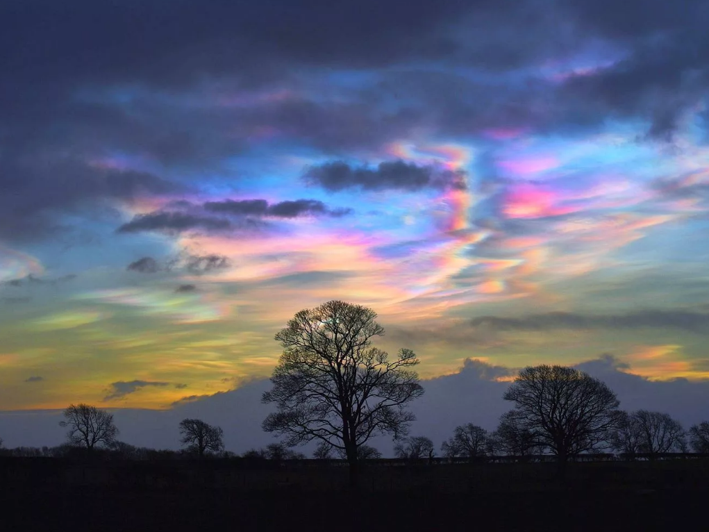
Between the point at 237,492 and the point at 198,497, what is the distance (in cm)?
300

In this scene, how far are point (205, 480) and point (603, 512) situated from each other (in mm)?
29607

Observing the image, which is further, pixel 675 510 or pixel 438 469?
pixel 438 469

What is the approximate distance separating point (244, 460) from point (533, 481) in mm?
29451

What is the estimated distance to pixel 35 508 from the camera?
4001cm

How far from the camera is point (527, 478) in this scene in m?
61.0

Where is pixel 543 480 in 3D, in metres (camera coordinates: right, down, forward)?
(16.21, 18.49, 57.97)

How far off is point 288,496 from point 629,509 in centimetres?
2165

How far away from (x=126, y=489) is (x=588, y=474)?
4234 cm

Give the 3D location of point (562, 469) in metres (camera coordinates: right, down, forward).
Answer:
(21.26, 20.79, 68.92)

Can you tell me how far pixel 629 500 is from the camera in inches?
1749

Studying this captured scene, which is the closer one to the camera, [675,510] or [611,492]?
[675,510]

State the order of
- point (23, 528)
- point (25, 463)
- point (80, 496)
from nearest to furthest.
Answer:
point (23, 528), point (80, 496), point (25, 463)

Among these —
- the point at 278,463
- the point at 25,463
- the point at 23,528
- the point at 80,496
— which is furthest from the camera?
the point at 278,463

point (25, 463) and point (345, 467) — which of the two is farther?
point (345, 467)

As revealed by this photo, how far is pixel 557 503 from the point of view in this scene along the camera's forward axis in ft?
143

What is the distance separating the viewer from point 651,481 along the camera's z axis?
5446cm

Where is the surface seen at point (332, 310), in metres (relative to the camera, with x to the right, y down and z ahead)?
(-1.60, 3.39, 50.82)

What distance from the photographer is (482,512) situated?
40.8 meters

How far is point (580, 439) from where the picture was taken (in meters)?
77.9

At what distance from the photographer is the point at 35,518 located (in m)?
37.8

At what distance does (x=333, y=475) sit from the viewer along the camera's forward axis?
189 feet

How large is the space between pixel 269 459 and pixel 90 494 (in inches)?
1204
